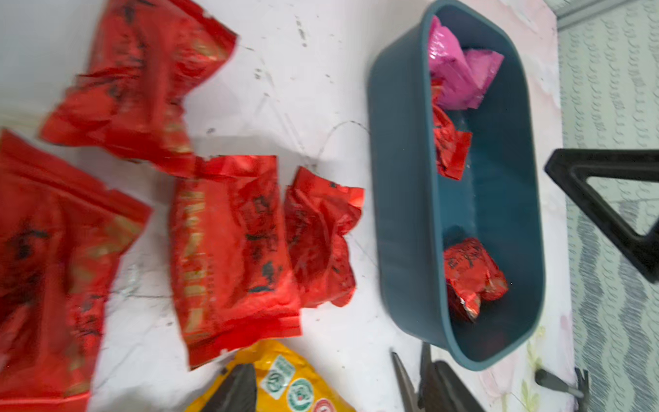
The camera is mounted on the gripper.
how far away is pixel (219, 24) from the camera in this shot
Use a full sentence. From where the picture was taken, pixel (219, 24) is about 152mm away.
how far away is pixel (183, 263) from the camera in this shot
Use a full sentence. From where the picture was taken, pixel (183, 263) is about 152mm away.
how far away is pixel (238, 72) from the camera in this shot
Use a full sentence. From where the picture was taken, pixel (238, 72) is about 198mm away.
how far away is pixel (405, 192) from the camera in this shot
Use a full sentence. From where the picture was taken, pixel (405, 192) is about 226mm away.
